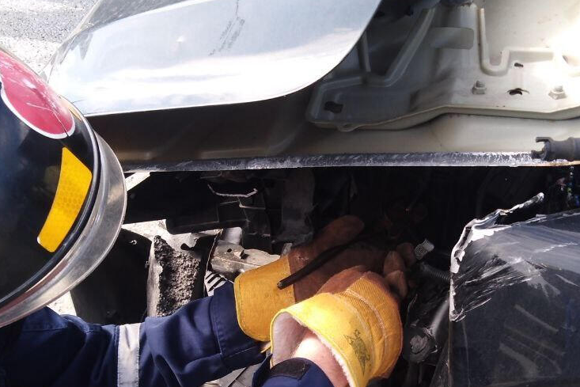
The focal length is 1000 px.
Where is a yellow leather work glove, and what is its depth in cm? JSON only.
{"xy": [298, 259], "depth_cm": 137.3}
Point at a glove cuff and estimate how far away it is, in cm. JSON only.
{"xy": [262, 297], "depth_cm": 137.3}
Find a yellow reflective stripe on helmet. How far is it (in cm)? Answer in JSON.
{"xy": [65, 201], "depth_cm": 108.7}
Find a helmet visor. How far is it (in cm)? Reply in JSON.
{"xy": [75, 255], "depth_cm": 110.3}
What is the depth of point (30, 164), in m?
1.058
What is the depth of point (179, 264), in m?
1.597
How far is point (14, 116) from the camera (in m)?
1.057
